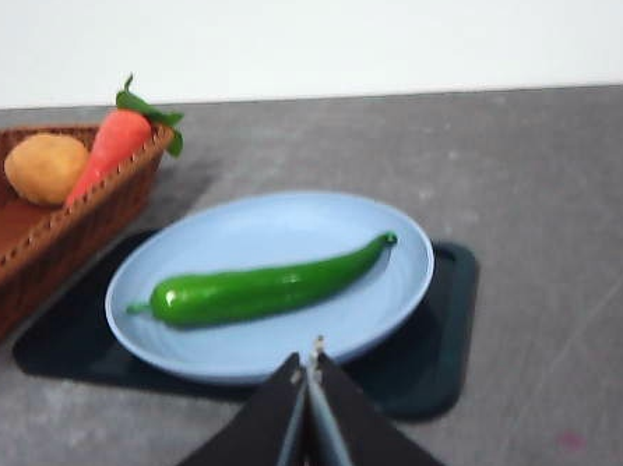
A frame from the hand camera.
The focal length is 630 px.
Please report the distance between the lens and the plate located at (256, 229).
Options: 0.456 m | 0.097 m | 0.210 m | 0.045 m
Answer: 0.456 m
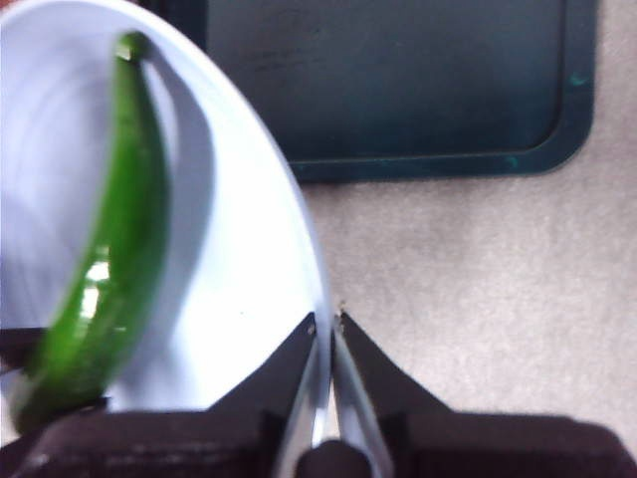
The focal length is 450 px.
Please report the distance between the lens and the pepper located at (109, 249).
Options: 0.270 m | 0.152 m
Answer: 0.152 m
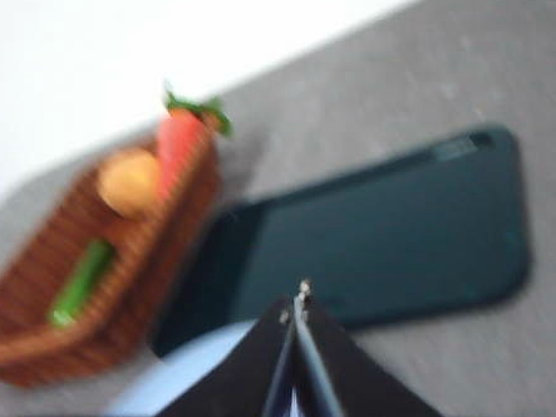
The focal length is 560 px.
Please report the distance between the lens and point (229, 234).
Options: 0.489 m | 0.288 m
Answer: 0.489 m
